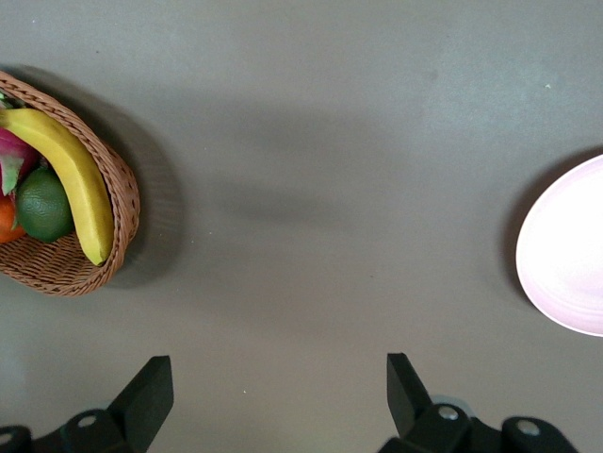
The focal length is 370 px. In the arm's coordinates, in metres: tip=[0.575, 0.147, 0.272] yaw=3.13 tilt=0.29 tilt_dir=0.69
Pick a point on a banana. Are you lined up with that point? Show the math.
Banana: pixel (40, 131)
Going straight down, the gripper lands at: (345, 210)
Offset right in the image ~ -0.322 m
Offset up in the image ~ 0.091 m
Image right, in the arm's axes = (cos(yaw), sin(yaw)) = (cos(3.13), sin(3.13)) = (-1.000, 0.012)
Image up, in the arm's axes = (-sin(yaw), cos(yaw)) = (-0.012, -1.000)
Move = offset right * image right + offset up * image up = -0.322 * (-1.000, 0.012) + 0.091 * (-0.012, -1.000) = (0.321, -0.095) m
Goal = tip + move = (0.575, 0.147) + (0.321, -0.095) = (0.896, 0.052) m
Length of the move = sqrt(0.321**2 + (-0.095)**2) = 0.335 m
Lined up (within 0.02 m)? 0.335 >= 0.02, so no
